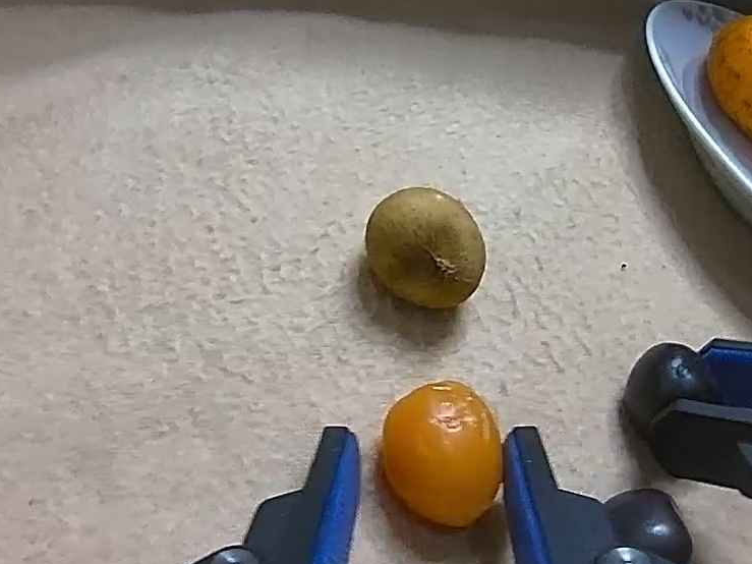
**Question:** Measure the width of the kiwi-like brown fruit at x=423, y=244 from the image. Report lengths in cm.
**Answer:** It measures about 2.7 cm.

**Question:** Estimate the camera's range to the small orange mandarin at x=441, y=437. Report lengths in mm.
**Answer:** It's 115 mm away.

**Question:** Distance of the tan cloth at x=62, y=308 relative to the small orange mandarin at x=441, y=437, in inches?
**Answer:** They're about 3.5 in apart.

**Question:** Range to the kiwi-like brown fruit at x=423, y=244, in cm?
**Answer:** The kiwi-like brown fruit at x=423, y=244 sits about 13.6 cm away.

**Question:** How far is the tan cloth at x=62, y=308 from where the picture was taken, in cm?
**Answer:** Roughly 12.3 cm from the viewpoint.

